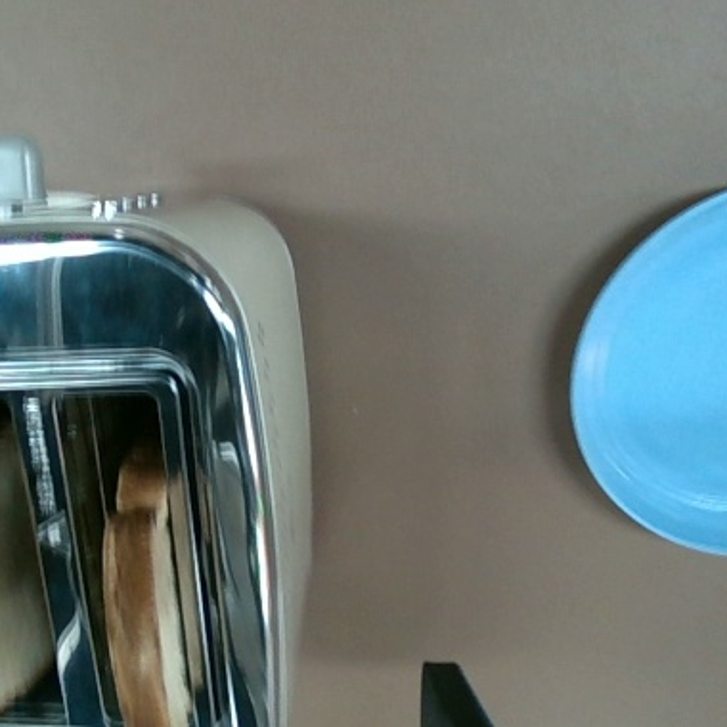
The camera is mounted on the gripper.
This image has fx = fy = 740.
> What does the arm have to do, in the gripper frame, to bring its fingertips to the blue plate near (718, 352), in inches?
9.9 in right, 2.7 in up, 8.9 in forward.
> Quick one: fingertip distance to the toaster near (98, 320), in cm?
12.0 cm.
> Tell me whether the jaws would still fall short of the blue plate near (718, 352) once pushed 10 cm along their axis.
Yes.
